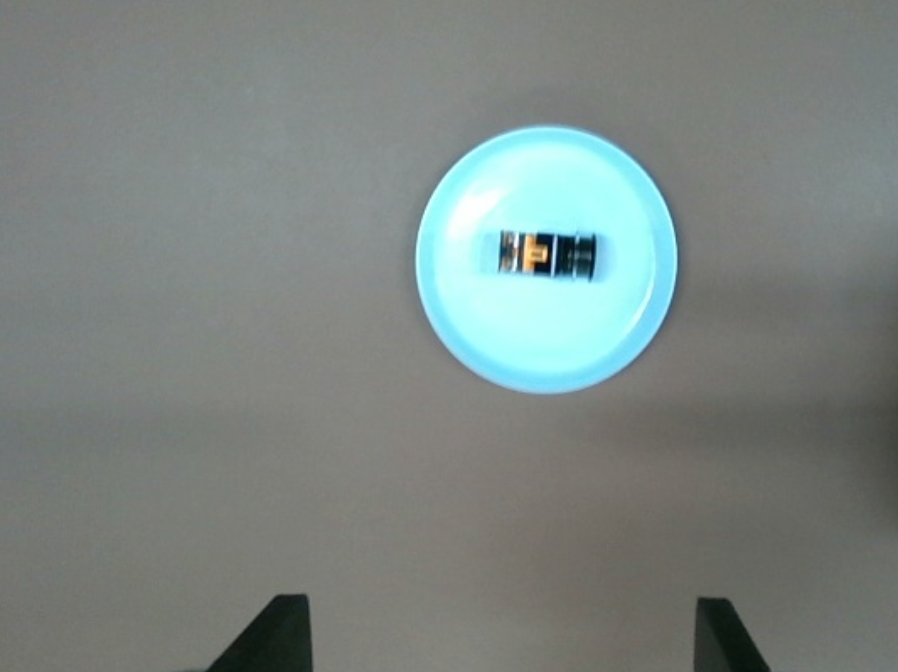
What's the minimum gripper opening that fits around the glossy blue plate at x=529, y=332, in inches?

Probably around 7 in.

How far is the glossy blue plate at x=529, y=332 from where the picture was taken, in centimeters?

Somewhere near 49 cm.

